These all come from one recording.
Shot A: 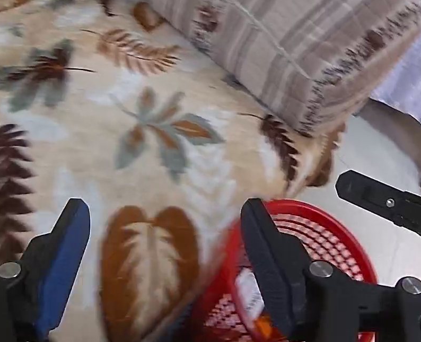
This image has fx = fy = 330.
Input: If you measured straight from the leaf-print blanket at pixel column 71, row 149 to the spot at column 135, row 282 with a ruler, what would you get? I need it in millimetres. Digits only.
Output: 152
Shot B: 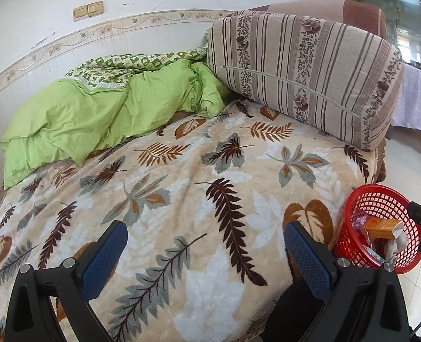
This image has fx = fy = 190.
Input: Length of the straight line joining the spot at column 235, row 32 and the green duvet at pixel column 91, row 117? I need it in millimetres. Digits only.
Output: 625
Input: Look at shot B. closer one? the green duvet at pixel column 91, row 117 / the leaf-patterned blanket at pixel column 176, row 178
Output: leaf-patterned blanket
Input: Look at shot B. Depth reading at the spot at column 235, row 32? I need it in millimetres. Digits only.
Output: 566
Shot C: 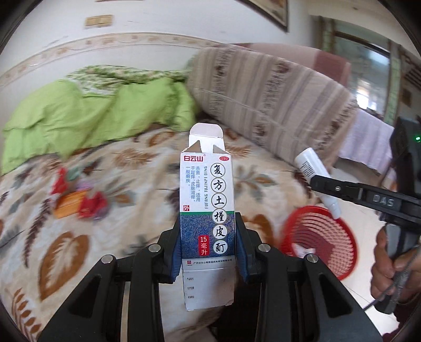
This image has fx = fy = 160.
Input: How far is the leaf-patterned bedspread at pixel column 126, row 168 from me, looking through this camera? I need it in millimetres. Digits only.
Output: 440
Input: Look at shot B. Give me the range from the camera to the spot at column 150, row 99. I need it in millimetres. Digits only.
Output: 679
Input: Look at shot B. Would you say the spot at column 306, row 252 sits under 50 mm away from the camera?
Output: No
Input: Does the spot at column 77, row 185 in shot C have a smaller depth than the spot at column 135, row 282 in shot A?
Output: No
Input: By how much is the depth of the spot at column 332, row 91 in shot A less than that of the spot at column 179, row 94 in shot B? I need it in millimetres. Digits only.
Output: 286
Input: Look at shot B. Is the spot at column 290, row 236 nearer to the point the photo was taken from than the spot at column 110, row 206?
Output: Yes
